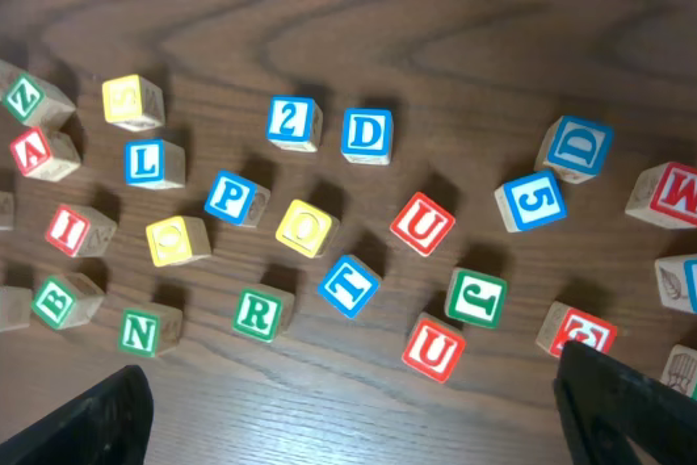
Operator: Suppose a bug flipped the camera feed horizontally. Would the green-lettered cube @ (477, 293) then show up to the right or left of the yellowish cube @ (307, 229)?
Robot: left
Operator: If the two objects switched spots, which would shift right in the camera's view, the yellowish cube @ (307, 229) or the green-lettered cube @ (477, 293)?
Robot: the yellowish cube
